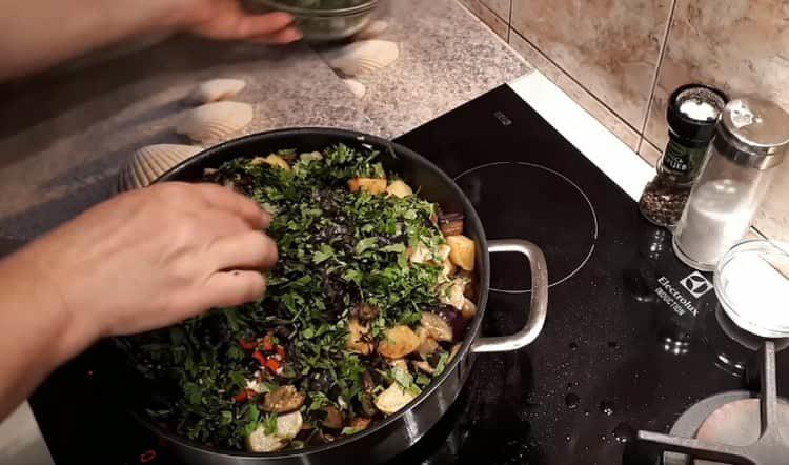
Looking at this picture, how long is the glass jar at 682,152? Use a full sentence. In real life, the glass jar at 682,152 is about 124 millimetres long.
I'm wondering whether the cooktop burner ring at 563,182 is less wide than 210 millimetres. Yep
